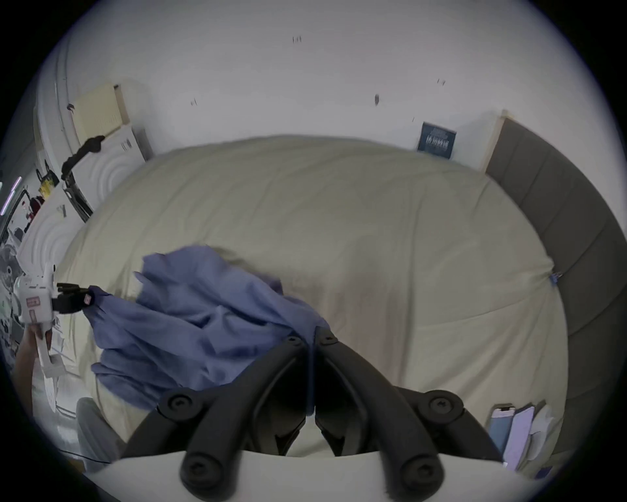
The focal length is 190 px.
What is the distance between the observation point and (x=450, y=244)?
305mm

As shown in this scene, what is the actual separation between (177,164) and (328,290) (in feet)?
2.989

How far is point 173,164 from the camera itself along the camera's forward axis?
0.674 m

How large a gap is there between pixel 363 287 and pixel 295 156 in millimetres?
490

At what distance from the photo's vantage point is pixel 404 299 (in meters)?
0.253

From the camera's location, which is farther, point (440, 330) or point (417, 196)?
point (417, 196)

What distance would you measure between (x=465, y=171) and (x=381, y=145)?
0.368 meters

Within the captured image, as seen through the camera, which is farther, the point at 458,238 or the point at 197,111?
the point at 197,111

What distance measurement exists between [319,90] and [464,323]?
3.064 ft

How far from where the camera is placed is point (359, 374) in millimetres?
62

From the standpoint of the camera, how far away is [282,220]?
365 mm

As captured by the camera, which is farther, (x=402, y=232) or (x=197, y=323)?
(x=402, y=232)

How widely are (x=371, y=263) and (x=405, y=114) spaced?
2.497 feet

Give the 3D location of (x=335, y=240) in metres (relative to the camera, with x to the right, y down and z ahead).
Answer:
(0.039, -0.019, 0.327)

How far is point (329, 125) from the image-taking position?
0.736 m

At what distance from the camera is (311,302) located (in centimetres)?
26.0

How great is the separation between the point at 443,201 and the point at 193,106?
51.27 inches

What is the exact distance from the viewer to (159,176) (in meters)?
0.602

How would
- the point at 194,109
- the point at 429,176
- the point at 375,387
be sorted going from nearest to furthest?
the point at 375,387 → the point at 429,176 → the point at 194,109

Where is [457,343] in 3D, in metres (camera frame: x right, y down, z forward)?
(0.213, 0.137, 0.198)

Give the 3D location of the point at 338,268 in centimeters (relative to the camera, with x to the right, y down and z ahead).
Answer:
(4.0, 2.8, 29.2)

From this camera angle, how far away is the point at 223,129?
0.822 m

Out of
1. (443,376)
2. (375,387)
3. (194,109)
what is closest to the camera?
(375,387)
